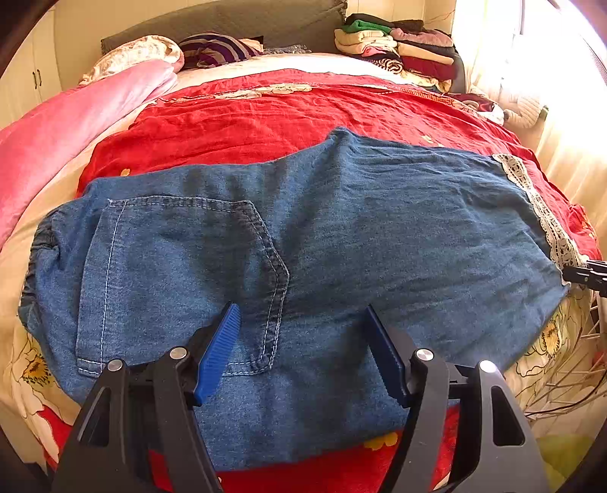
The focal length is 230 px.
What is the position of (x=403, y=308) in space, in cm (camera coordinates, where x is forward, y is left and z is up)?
(11.1, -5.3, -3.0)

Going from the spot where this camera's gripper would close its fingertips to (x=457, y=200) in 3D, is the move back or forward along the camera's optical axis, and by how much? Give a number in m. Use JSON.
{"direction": "forward", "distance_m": 0.023}

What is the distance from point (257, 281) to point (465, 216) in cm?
15.8

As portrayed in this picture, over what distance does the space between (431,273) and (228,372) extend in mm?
118

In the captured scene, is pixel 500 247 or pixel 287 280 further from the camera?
pixel 500 247

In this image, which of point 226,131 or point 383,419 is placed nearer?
point 383,419

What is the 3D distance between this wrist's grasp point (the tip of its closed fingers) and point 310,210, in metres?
0.06

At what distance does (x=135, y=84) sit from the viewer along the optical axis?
0.42 meters

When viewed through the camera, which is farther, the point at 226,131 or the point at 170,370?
the point at 226,131

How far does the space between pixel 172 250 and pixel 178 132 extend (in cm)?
20.7

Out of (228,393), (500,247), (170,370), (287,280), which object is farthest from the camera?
(500,247)

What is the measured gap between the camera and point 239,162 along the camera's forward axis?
0.20 metres

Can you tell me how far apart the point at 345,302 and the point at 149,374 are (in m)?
0.09

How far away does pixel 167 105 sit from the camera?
370mm

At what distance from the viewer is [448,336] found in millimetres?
103

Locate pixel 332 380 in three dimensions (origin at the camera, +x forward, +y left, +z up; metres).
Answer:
(0.091, -0.014, -0.058)

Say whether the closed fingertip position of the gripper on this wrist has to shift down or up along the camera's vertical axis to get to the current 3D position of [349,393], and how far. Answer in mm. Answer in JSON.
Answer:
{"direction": "down", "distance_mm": 29}

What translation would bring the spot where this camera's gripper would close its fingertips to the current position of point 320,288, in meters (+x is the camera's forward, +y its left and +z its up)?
(-0.018, -0.009, 0.016)

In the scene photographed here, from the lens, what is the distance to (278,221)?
0.13 metres

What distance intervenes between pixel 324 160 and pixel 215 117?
189mm

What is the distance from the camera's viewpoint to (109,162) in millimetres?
203

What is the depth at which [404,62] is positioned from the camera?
115.6 cm

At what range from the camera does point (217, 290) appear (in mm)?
106

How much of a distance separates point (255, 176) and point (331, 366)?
0.12 meters

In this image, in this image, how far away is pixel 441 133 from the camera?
0.974 feet

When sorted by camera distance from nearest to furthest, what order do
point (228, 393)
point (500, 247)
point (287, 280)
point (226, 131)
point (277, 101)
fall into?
point (228, 393), point (287, 280), point (500, 247), point (226, 131), point (277, 101)

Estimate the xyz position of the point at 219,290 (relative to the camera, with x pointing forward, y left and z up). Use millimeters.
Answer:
(106, 39, -20)
